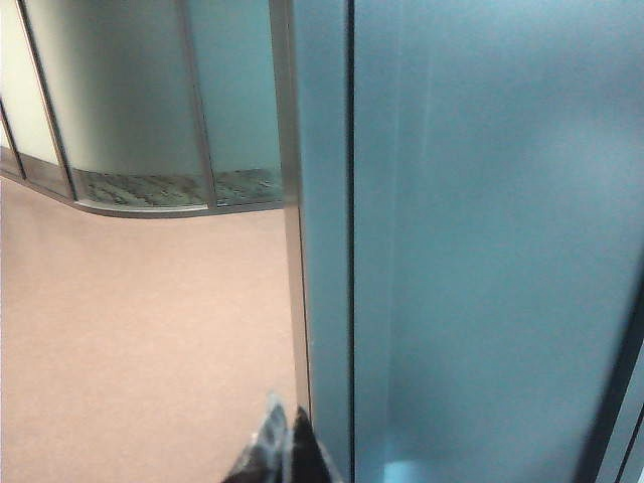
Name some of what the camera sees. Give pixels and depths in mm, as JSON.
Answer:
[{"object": "grey wall panel", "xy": [482, 253], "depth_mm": 289}]

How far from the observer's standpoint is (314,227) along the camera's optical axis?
24.4 centimetres

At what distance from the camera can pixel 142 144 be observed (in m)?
2.387

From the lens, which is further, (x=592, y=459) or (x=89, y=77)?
(x=89, y=77)

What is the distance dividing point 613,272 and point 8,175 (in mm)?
3536

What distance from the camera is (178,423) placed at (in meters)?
1.185

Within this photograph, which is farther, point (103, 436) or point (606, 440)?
point (103, 436)

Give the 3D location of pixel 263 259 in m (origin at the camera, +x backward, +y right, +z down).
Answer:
(-1.998, -0.295, 0.072)

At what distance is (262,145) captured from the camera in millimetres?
2481

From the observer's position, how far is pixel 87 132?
236.8 centimetres

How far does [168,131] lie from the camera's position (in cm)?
237.1

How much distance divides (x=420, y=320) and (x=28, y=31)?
2.616m

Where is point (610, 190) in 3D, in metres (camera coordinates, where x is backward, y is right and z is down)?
(-0.295, 0.179, -0.033)

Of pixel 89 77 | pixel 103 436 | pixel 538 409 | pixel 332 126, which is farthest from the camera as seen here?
pixel 89 77

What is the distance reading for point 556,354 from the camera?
1.133 feet

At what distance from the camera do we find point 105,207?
8.365ft

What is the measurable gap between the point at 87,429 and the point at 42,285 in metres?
0.896

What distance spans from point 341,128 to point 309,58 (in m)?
0.035
